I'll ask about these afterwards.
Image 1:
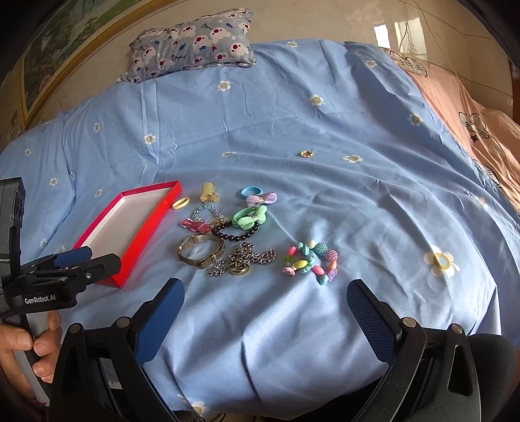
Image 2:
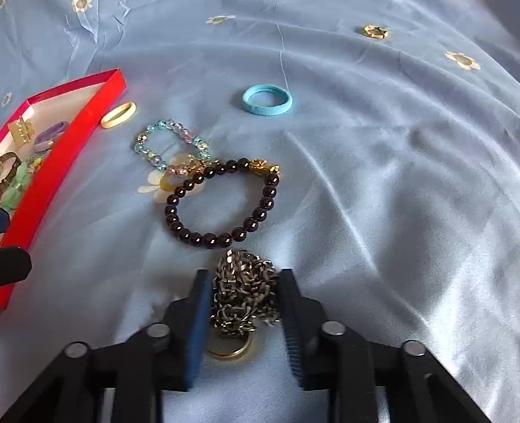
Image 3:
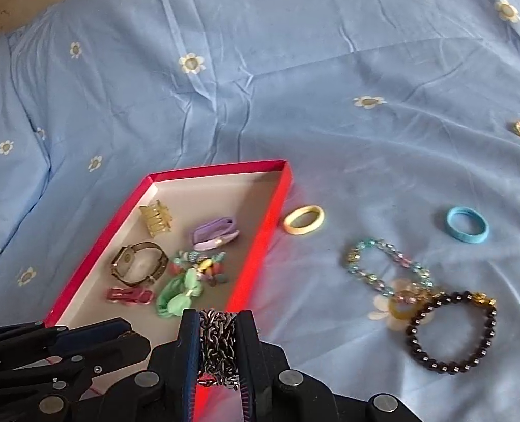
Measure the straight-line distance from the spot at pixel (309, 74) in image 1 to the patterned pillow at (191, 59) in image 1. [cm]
around 42.9 cm
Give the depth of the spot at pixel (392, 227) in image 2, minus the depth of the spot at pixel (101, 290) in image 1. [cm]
-9.9 cm
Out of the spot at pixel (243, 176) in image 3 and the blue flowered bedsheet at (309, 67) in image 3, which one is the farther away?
the blue flowered bedsheet at (309, 67) in image 3
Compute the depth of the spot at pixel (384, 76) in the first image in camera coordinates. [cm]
around 45.2 cm
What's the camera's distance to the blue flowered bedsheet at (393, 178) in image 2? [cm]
around 14.3 cm
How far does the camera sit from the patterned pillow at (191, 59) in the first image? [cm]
around 51.1 cm
